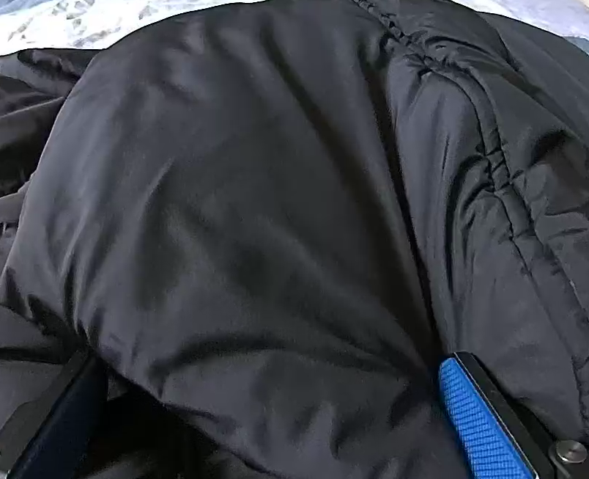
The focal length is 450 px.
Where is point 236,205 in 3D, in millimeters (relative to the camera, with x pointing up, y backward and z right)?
(9, -118, -15)

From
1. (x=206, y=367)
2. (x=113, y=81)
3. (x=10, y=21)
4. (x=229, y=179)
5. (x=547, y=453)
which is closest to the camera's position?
(x=547, y=453)

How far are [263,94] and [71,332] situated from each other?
93 millimetres

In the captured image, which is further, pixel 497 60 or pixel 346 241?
pixel 497 60

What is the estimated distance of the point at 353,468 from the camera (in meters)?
0.087

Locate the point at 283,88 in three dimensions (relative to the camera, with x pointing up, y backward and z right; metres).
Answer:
(0.050, -0.144, -0.003)

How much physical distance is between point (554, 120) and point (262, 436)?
0.422 feet

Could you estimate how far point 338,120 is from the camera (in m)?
0.141

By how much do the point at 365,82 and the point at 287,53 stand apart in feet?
0.103

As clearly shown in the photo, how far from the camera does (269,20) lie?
0.558 feet

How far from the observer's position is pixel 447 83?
13.6cm

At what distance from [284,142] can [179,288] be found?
0.054m

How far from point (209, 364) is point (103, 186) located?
6.0 cm

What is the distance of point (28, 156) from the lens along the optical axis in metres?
0.175

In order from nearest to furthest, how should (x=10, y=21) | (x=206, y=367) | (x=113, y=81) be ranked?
(x=206, y=367)
(x=113, y=81)
(x=10, y=21)

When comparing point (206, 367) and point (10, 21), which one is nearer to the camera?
point (206, 367)

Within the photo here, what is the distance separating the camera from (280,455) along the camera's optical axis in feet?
0.304

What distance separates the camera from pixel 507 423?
0.252 feet

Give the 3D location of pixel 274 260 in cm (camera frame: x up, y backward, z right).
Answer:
(-0.5, -11.1, -0.5)

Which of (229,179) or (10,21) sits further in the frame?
(10,21)

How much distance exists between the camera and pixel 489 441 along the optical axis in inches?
3.11

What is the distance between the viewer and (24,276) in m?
0.118

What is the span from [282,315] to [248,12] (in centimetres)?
13.5
